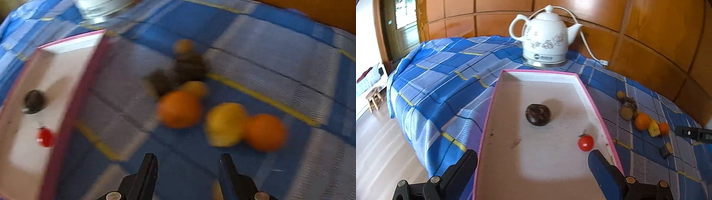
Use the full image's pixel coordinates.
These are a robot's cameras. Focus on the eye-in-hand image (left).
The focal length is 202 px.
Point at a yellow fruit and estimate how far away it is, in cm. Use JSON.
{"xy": [226, 125], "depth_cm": 18.8}
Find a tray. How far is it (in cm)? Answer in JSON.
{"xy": [73, 102], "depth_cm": 23.2}
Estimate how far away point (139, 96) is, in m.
0.25
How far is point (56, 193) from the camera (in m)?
0.18
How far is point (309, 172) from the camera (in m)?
0.17
